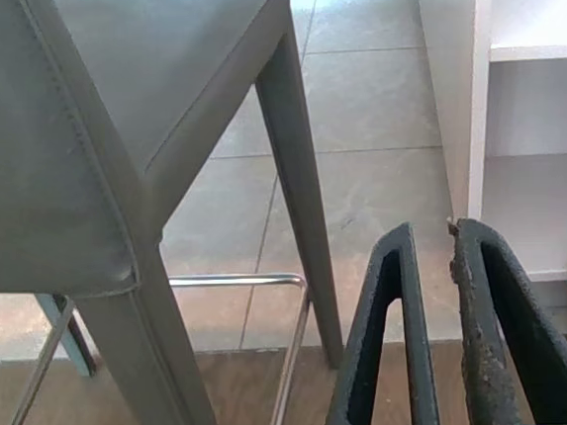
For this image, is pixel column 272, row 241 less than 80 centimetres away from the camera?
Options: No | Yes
No
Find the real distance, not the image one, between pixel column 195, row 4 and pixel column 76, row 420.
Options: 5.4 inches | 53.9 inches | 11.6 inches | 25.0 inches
25.0 inches
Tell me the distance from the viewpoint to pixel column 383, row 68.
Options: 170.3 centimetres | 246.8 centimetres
170.3 centimetres
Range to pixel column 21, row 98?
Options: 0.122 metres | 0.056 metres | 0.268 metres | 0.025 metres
0.268 metres
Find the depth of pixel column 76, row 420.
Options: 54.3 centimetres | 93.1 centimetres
93.1 centimetres
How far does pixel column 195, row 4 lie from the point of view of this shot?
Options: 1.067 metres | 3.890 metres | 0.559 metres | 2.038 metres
0.559 metres
